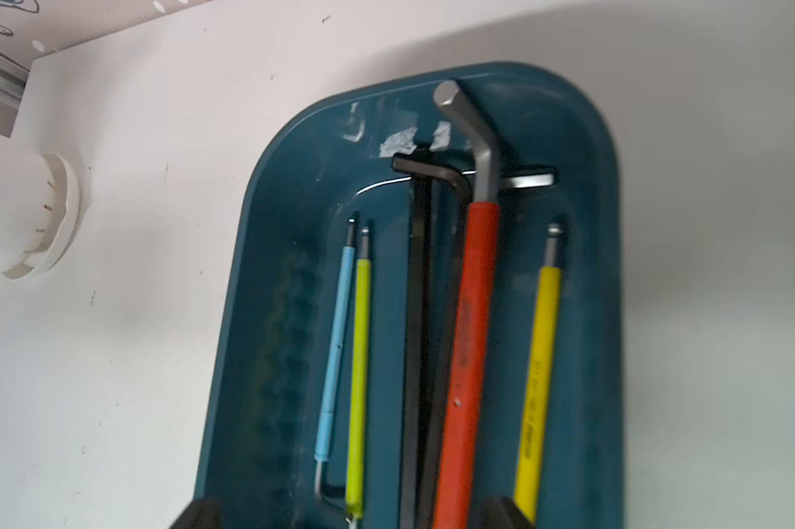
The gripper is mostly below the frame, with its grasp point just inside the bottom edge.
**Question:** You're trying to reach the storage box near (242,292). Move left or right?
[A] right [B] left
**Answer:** B

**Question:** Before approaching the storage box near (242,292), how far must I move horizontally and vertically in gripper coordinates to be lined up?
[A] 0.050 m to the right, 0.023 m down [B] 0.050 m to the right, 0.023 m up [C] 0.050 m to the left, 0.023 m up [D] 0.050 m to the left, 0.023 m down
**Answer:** D

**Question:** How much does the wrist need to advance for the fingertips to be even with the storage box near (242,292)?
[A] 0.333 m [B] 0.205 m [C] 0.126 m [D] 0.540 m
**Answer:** C

